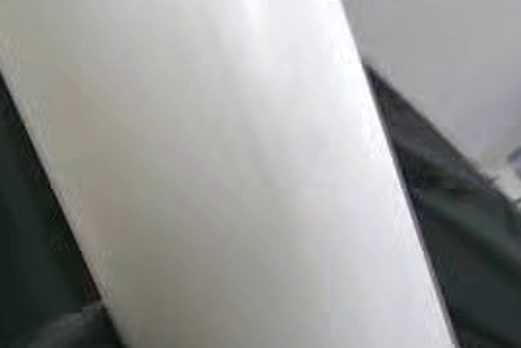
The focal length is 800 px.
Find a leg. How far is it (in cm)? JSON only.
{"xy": [232, 265], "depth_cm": 7.5}
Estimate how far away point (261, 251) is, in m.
0.075
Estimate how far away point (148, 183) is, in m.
0.073
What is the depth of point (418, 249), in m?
0.085
